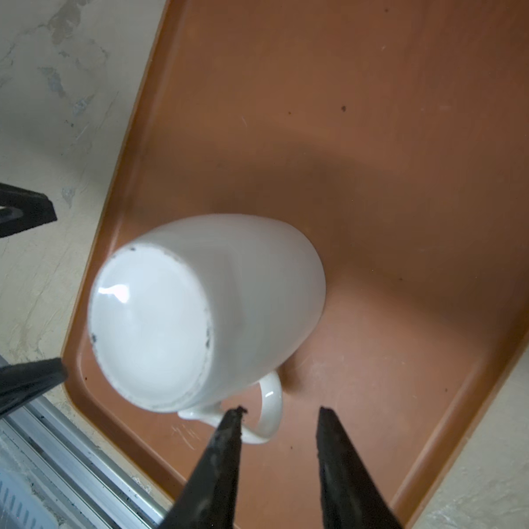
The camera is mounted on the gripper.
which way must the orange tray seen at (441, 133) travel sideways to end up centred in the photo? left
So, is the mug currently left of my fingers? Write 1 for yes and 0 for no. 1
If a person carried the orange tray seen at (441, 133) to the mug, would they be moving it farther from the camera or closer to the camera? closer
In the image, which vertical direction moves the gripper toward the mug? up
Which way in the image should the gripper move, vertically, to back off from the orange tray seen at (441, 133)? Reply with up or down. down
